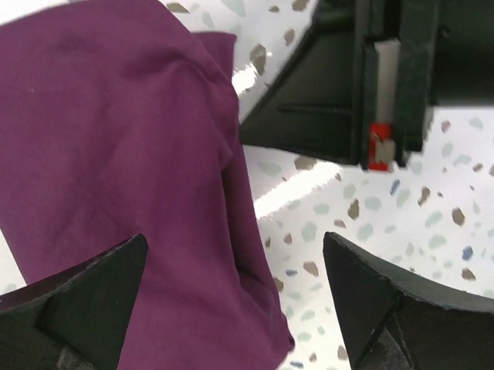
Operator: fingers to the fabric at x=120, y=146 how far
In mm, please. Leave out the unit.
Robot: 110
